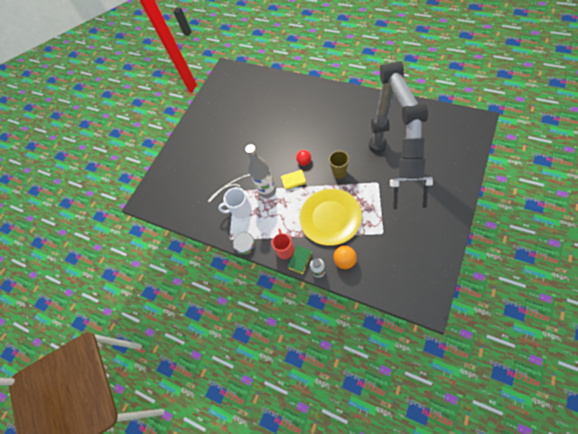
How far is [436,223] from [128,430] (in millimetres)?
1859

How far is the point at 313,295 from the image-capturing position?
2057 millimetres

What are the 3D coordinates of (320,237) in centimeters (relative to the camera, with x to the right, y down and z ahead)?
(12.0, 7.8, 139.3)

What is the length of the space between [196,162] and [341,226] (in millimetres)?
734

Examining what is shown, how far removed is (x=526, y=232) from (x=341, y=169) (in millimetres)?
1308

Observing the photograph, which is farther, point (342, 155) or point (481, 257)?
point (481, 257)

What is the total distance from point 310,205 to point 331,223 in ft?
0.384

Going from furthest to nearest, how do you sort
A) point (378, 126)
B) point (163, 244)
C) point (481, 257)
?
point (163, 244), point (481, 257), point (378, 126)

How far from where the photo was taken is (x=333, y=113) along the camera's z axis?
1.653 metres

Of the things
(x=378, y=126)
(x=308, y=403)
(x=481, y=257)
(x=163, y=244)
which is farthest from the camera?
(x=163, y=244)

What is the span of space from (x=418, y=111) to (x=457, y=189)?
1.624 ft

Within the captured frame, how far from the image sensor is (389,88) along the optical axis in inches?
45.28

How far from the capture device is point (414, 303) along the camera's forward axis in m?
1.249

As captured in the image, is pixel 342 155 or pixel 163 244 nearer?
pixel 342 155

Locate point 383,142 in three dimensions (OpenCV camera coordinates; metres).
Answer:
(0.393, -0.310, 1.504)

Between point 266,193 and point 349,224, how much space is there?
35.5 centimetres

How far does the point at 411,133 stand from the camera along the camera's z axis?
107.0 centimetres

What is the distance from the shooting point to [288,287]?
2099mm

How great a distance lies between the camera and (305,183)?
1.506 m

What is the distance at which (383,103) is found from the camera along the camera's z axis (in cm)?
123.7

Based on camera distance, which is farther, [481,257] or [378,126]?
[481,257]

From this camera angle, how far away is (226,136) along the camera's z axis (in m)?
1.691

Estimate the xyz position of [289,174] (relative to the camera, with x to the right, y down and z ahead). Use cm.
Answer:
(0.2, -17.6, 151.6)
